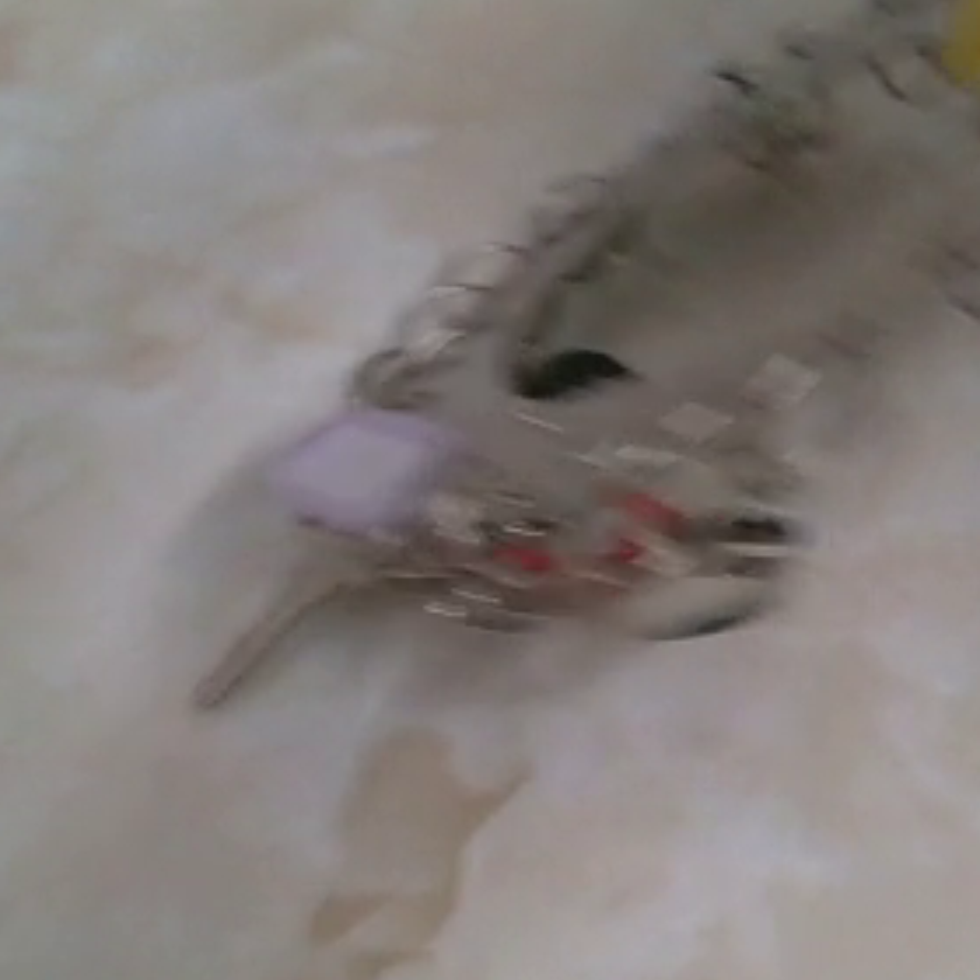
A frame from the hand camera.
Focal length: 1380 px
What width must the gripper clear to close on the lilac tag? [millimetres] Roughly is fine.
20
